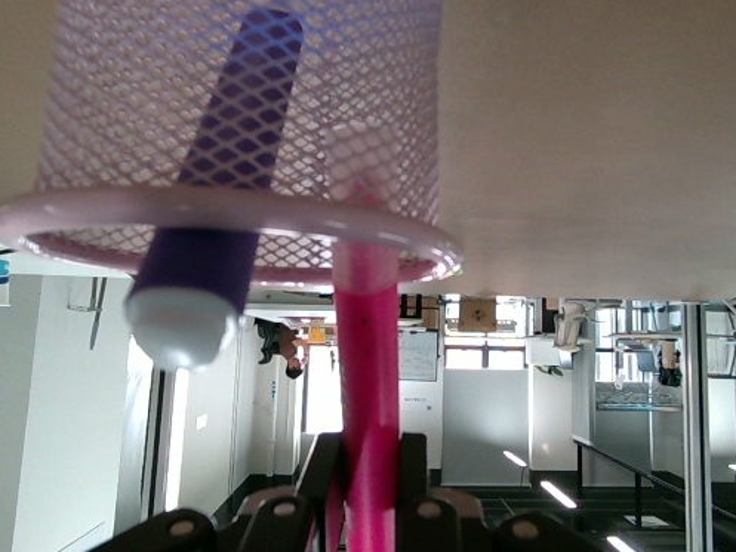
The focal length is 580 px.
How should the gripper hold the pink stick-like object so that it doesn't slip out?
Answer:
Firmly, with both fingers
Tell me how far it is between the spot at pixel <8, 182> and the purple pen at pixel <211, 182>. Use centimetres. Round it. Format: JSON
Answer:
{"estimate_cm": 40}
what depth is the spot at pixel <8, 182> at
Use centimetres. Round it. Format: JSON
Answer:
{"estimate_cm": 42}
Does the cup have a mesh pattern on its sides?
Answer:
Yes, its sides are made of mesh.
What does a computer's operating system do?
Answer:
It manages the computer's hardware and lets other programs run.
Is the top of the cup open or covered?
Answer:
Open
